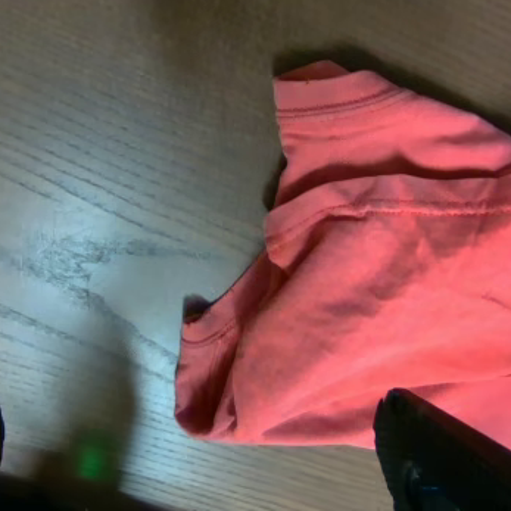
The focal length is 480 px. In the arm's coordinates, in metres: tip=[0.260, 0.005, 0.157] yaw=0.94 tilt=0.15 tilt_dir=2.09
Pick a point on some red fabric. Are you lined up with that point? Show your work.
Red fabric: at (449, 282)
Where the gripper would land: (170, 208)
Gap right in the picture ≈ 0.146 m
Gap up in the picture ≈ -0.033 m
Picture right, in the arm's axes = (cos(yaw), sin(yaw)) = (cos(0.94), sin(0.94)) = (0.590, 0.808)
Picture up, in the arm's axes = (-sin(yaw), cos(yaw)) = (-0.808, 0.590)
Move = gap right · picture right + gap up · picture up = 0.146 · (0.590, 0.808) + (-0.033) · (-0.808, 0.590) = (0.113, 0.098) m
Goal = tip + move = (0.260, 0.005) + (0.113, 0.098) = (0.373, 0.103) m
Distance to move = √(0.113² + 0.098²) = 0.150 m
Lined up (within 0.02 m)? 0.150 ≥ 0.02, so no
